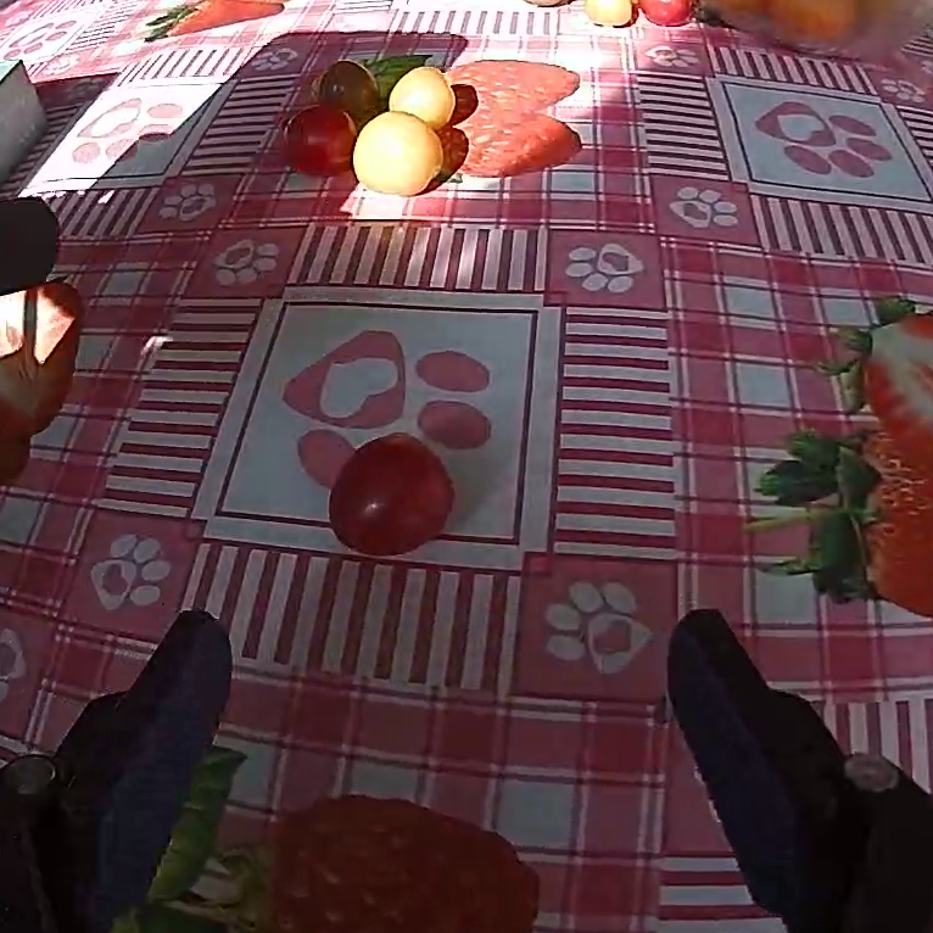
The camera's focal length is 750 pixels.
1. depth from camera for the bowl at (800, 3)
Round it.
About 22 centimetres.
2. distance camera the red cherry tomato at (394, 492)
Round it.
About 14 centimetres.
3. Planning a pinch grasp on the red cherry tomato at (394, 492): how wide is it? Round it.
About 2 centimetres.
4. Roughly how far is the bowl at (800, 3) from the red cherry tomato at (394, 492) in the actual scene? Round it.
About 23 centimetres.
